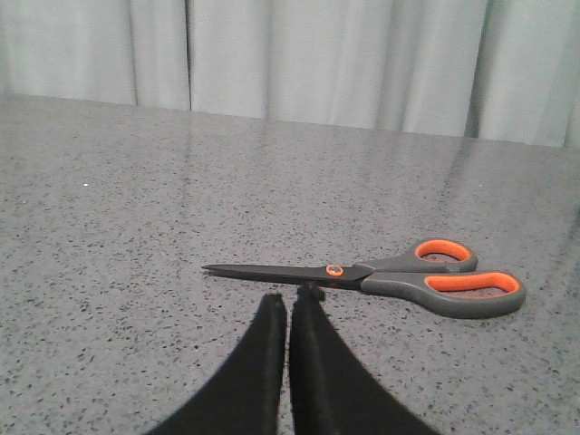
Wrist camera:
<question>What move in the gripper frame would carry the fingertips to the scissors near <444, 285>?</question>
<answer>right by 9.9cm, down by 7.8cm, forward by 14.6cm</answer>
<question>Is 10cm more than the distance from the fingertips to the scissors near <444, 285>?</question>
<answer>nope</answer>
